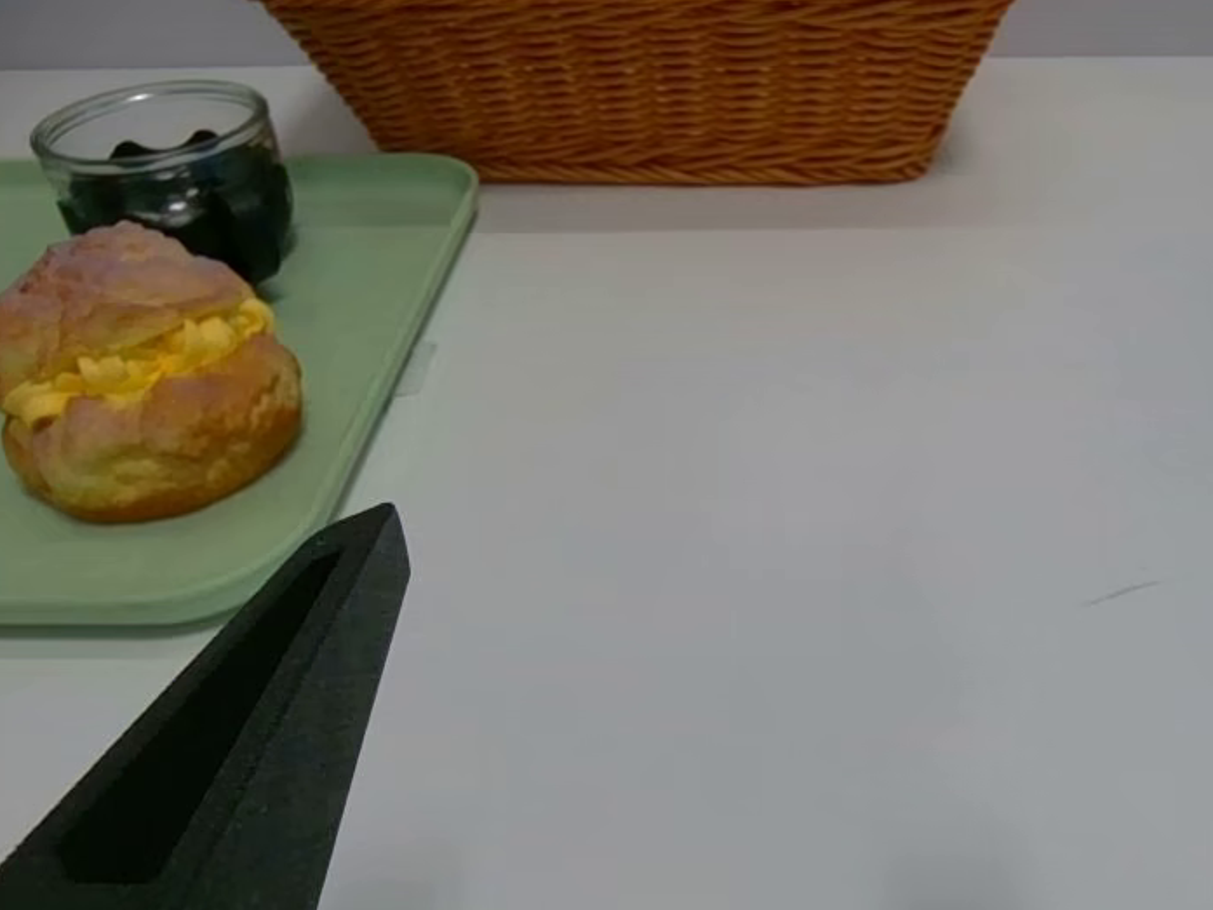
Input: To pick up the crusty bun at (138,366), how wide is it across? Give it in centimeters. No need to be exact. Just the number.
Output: 7
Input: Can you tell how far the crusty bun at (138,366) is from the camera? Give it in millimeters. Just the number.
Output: 274
